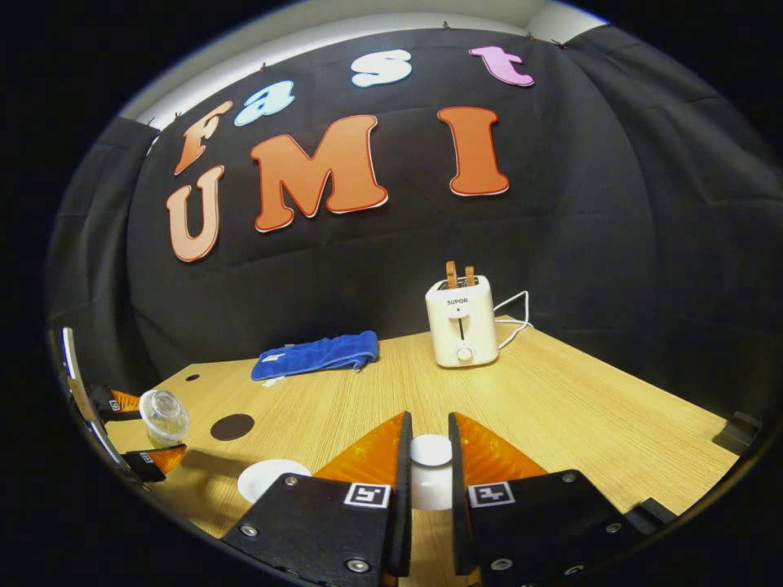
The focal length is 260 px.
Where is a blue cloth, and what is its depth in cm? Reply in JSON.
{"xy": [346, 351], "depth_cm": 54.5}
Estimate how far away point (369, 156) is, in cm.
55.4
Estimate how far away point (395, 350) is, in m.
0.594
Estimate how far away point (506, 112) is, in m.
0.532
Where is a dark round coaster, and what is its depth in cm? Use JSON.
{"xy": [233, 425], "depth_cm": 30.0}
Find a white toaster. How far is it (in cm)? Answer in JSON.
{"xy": [462, 323], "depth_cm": 42.6}
